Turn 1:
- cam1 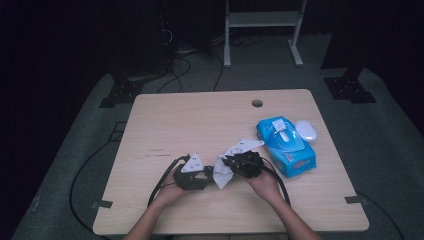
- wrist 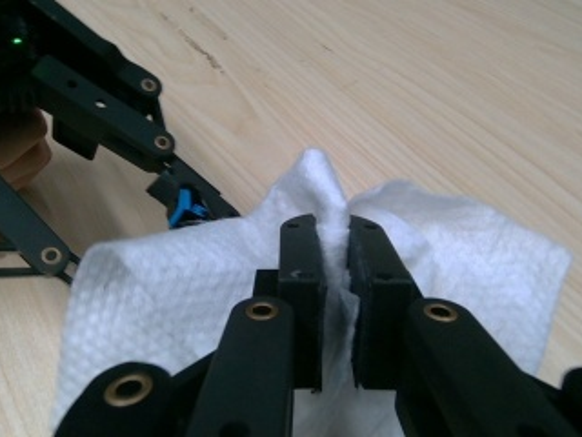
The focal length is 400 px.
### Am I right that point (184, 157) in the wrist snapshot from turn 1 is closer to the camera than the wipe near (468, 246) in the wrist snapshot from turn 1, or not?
no

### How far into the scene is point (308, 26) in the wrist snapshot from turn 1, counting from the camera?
around 12.6 inches

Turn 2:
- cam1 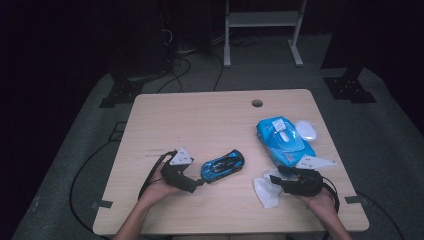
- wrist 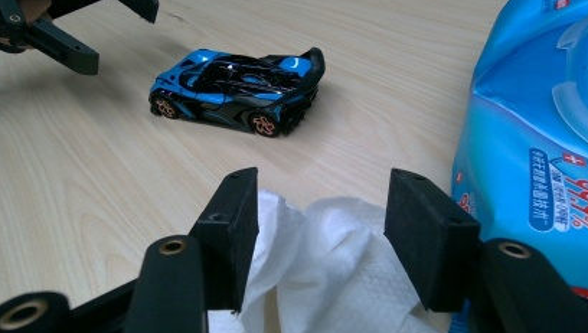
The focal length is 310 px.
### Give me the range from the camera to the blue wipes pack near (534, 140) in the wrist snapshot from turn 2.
around 4.7 inches

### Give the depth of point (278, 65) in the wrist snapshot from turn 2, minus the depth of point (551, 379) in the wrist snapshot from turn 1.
2.7 inches

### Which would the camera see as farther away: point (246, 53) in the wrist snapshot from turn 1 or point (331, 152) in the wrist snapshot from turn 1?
point (246, 53) in the wrist snapshot from turn 1

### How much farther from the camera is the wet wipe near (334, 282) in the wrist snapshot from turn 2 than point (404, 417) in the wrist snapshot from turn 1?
2.8 inches

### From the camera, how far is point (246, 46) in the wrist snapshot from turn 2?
around 12.6 inches

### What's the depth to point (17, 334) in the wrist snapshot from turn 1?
around 6.6 inches

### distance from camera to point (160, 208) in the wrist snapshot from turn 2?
around 7.7 inches

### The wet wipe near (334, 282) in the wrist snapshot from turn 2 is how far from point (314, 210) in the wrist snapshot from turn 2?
around 1.5 inches

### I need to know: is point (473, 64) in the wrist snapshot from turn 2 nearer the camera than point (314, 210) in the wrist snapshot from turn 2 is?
no

